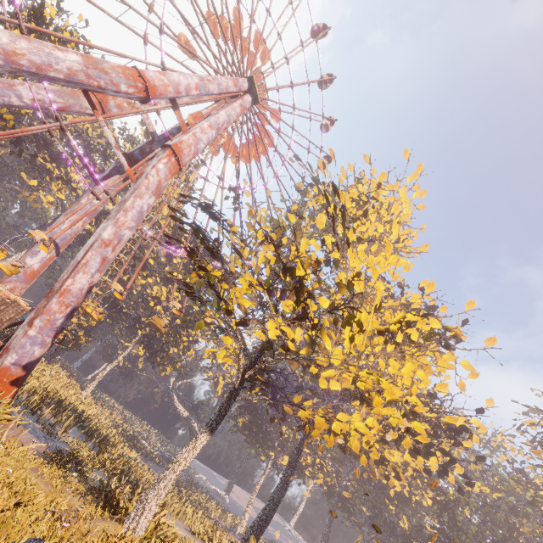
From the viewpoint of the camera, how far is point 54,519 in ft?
24.1

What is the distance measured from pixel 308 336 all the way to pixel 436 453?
23217mm

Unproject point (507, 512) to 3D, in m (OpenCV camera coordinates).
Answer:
(34.98, 35.60, 40.19)

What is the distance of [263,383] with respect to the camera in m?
14.5

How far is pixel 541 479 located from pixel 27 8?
65.6 m

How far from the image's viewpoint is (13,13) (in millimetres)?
19781

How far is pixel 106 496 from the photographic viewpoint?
12.7 meters

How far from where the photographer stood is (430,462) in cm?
2300

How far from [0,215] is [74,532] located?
75.3 metres

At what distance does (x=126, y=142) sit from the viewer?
47594 mm

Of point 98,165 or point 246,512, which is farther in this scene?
point 98,165

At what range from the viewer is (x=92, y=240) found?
15.1 meters

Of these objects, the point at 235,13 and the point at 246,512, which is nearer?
the point at 235,13

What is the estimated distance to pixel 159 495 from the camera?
9.03 m

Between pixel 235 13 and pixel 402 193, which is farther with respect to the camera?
pixel 235 13

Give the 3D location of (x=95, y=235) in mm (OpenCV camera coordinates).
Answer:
(-9894, -2026, 15258)

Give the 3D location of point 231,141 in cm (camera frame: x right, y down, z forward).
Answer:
(-374, -1209, 2520)

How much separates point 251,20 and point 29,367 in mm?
31562

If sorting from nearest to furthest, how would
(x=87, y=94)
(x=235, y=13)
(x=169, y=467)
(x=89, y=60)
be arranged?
1. (x=169, y=467)
2. (x=89, y=60)
3. (x=87, y=94)
4. (x=235, y=13)

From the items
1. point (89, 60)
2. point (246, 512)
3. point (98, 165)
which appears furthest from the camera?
point (98, 165)

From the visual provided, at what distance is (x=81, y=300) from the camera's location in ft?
46.8

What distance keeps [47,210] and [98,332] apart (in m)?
27.2

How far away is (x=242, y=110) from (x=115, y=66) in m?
11.5
